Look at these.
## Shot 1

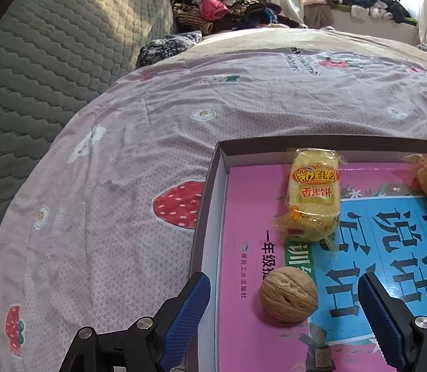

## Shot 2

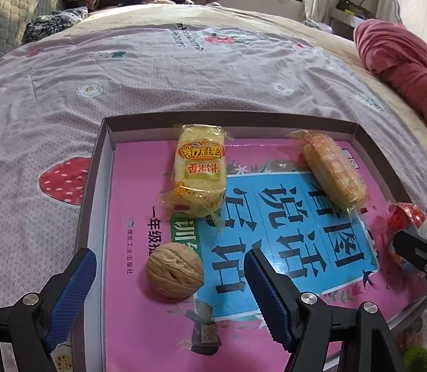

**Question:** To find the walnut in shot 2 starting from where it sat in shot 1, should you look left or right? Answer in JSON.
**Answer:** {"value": "left"}

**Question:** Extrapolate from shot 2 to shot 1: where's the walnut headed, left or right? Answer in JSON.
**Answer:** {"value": "right"}

